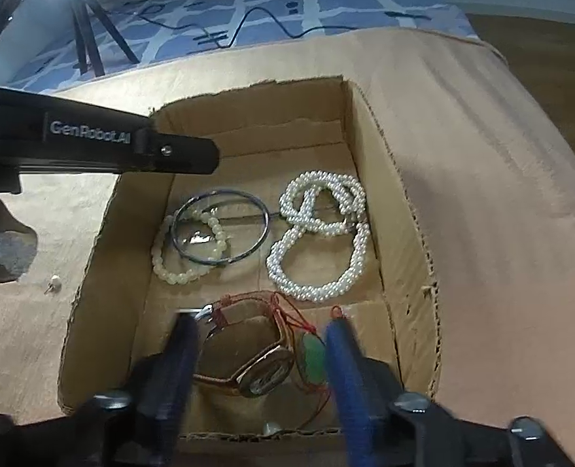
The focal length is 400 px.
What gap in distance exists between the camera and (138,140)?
0.420 ft

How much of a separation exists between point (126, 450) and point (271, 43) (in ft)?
1.801

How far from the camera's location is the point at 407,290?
0.204m

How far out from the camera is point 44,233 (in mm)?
328

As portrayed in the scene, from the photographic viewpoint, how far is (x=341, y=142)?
0.342 m

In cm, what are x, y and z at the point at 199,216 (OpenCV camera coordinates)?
(-6.6, -1.3, 29.6)

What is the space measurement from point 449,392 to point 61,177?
0.408 m

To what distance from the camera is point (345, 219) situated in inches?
10.84

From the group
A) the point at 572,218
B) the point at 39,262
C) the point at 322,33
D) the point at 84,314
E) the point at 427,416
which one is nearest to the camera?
the point at 427,416

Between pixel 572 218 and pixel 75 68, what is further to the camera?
pixel 75 68

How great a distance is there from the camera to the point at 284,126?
0.338 metres

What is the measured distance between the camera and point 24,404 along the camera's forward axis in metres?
0.215

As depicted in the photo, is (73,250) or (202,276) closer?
(202,276)

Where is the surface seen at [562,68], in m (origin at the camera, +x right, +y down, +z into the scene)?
(0.964, -0.552, 1.073)

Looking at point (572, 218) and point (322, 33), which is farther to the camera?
point (322, 33)

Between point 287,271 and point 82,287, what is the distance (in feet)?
0.419

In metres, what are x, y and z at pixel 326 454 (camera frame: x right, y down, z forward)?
(0.022, 0.114, 0.185)

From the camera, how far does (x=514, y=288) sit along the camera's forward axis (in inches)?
9.19

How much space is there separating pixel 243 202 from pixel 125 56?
49.5 cm

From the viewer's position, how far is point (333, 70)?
0.445m

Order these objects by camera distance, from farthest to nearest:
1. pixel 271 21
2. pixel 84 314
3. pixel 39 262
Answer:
pixel 271 21
pixel 39 262
pixel 84 314

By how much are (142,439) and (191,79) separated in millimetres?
482

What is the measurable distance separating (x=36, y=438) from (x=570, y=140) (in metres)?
1.128
